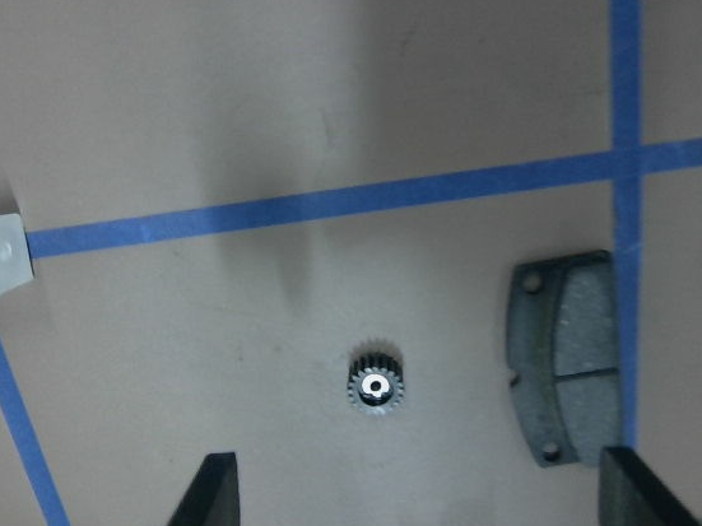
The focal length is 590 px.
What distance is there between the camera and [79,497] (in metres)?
0.255

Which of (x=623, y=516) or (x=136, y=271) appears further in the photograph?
(x=136, y=271)

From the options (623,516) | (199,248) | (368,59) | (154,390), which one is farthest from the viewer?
(154,390)

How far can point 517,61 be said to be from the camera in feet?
0.627

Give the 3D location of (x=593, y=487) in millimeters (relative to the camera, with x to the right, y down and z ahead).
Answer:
(102, 95, 248)

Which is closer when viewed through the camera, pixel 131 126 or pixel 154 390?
pixel 131 126

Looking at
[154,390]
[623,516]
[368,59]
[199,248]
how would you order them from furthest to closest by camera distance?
[154,390] → [199,248] → [368,59] → [623,516]

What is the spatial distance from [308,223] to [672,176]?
12.9cm

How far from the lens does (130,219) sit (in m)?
0.212

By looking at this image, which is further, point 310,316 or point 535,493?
point 535,493

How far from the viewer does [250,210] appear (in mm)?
210

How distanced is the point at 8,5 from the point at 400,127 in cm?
13.1

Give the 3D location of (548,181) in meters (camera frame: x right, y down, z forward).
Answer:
(0.069, -0.029, 0.204)

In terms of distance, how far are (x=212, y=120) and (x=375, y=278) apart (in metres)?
0.080

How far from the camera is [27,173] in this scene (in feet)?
0.681

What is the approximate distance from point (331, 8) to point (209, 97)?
50mm

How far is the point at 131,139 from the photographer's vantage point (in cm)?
20.3

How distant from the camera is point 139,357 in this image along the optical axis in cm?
23.2

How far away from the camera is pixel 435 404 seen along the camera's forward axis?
0.775 ft

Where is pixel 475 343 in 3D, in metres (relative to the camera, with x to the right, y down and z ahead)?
(0.048, 0.031, 0.226)

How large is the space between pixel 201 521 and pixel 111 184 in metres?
0.132

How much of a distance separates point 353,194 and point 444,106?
4.3cm

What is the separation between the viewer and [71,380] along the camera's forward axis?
236 millimetres
